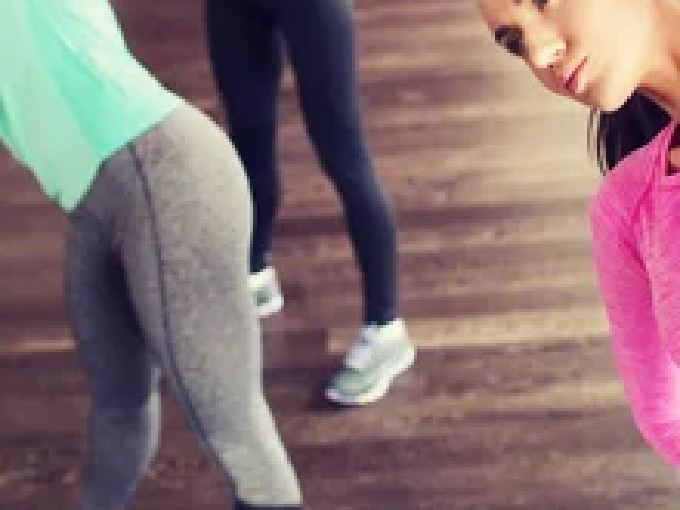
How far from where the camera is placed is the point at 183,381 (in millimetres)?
2222

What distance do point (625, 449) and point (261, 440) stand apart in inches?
35.8

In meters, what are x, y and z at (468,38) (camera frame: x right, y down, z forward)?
(0.39, -0.66, 5.06)

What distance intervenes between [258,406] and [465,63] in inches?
108

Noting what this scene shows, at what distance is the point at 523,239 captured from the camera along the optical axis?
3.75 m

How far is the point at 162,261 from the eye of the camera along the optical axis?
2178mm

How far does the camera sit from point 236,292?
7.28 ft

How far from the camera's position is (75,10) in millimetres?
2145

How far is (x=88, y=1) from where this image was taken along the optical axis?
2.17m

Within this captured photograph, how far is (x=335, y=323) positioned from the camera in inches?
139

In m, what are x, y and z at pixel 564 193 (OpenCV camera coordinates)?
(0.53, -0.15, 3.97)

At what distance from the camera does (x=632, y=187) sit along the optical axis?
52.5 inches

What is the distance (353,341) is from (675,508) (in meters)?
0.88

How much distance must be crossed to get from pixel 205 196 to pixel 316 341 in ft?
4.30

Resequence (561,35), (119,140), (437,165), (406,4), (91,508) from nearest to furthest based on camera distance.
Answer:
(561,35) → (119,140) → (91,508) → (437,165) → (406,4)

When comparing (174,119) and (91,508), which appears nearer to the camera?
(174,119)

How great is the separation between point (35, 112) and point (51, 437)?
1199 millimetres

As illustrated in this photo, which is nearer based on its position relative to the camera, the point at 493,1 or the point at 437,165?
the point at 493,1

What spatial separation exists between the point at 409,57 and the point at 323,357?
1760 millimetres

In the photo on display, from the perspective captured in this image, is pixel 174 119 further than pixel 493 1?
Yes

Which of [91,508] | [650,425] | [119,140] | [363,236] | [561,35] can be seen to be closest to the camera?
[561,35]

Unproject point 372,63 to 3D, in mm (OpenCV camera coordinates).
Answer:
(95, -565, 4939)

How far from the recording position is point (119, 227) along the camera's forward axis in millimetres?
2206
